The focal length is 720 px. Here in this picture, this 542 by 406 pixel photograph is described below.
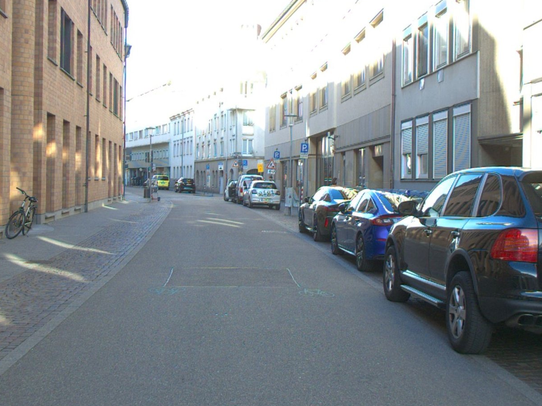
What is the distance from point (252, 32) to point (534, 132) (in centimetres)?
5783

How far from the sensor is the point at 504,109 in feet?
51.1

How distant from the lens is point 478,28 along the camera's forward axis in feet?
52.4

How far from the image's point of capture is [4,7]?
16.9 m

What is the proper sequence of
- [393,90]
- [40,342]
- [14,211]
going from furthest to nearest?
1. [393,90]
2. [14,211]
3. [40,342]

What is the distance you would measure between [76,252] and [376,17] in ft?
49.3

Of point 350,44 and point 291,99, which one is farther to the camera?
point 291,99

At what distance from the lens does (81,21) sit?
2950 centimetres

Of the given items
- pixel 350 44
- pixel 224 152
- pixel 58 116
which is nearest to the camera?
pixel 58 116

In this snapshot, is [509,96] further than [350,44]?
No

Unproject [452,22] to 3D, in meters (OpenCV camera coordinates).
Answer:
(4.41, -4.20, 17.67)

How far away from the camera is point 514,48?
1583cm

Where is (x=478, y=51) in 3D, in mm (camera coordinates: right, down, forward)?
(4506, -3148, 15864)

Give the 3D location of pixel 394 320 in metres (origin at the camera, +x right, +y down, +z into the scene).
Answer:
(1.37, 1.23, 8.14)

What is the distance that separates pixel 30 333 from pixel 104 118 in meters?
32.0

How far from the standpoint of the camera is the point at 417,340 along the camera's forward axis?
718 cm

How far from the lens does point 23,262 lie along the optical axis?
13.6 m

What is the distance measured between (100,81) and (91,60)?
313 cm

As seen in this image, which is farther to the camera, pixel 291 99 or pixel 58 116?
pixel 291 99

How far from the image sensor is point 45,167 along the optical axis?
2251cm

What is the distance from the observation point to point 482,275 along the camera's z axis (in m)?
6.49

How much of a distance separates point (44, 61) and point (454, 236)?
17883 mm

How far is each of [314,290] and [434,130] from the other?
1024cm
